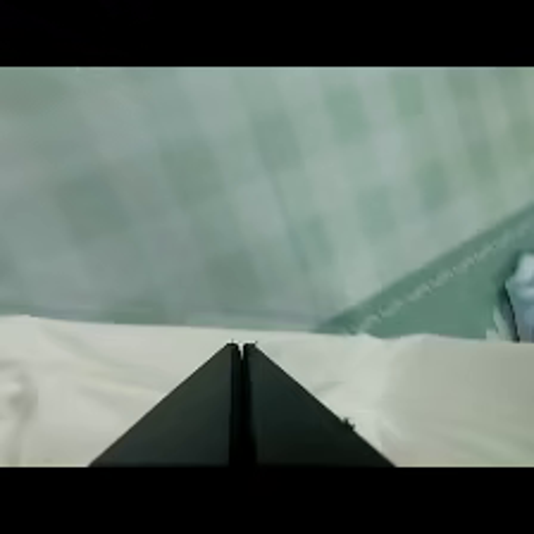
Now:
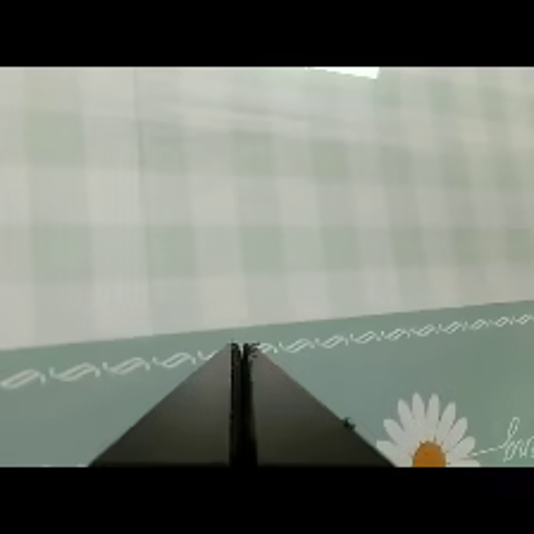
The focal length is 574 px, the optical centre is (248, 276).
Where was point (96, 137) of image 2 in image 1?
out of view
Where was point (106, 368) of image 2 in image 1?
out of view
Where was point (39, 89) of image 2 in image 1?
out of view
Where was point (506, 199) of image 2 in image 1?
[341, 149]
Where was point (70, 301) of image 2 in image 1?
out of view
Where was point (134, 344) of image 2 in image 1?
out of view
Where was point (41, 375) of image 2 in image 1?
out of view
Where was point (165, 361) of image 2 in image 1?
out of view
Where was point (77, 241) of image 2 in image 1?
out of view
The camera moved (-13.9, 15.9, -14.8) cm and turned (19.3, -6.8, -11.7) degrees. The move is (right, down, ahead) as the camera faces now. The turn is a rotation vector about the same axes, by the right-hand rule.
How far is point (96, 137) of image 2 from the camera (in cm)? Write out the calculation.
In image 1: out of view, so can't triangulate
Depth by eye ≈ 40.4 cm
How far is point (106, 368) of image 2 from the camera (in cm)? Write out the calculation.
In image 1: out of view, so can't triangulate
Depth by eye ≈ 38.3 cm
